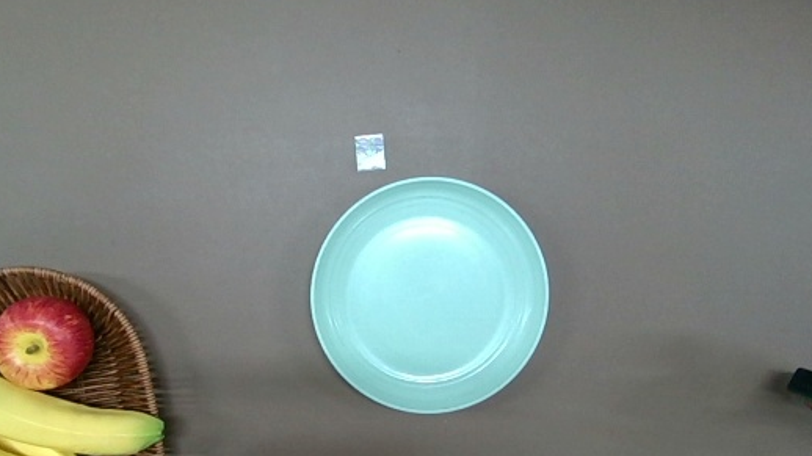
Q: the plate at (428, 293) how wide
A: 7.8 inches
